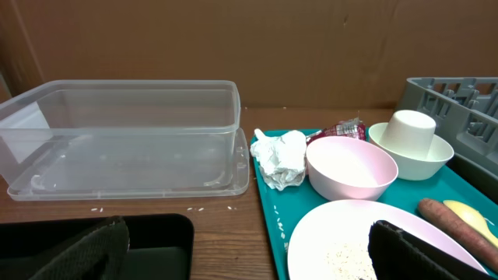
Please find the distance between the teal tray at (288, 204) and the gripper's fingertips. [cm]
Around 24.5 centimeters, I'd say.

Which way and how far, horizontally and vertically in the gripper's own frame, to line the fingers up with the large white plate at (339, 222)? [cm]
It's 10.6 centimeters right and 14.3 centimeters down in the gripper's frame.

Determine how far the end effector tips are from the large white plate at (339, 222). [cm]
Looks like 23.4 centimeters.

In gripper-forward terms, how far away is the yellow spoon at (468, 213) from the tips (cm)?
Looks like 16.7 centimeters.

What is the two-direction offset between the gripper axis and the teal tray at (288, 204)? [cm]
To line the gripper up with the teal tray at (288, 204) in its own frame, it should move 5.1 centimeters right and 14.8 centimeters down.

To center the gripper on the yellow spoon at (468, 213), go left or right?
Right, no doubt.

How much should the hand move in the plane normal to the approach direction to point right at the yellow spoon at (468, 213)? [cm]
The in-plane displacement from the gripper axis to the yellow spoon at (468, 213) amounts to 26.9 centimeters right and 14.4 centimeters down.

